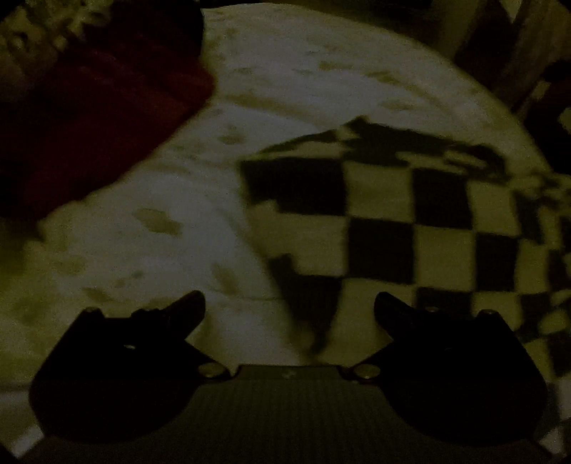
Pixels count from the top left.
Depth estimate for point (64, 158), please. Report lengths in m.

I'd say 0.176 m.

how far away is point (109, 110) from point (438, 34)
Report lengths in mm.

I get 2041 mm.

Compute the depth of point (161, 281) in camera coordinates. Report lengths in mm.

Its depth is about 169 mm.

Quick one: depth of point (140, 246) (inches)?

Looks like 7.2 in.

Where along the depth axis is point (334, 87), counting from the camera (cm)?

That's 33.1 cm.

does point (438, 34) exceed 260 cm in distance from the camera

No.

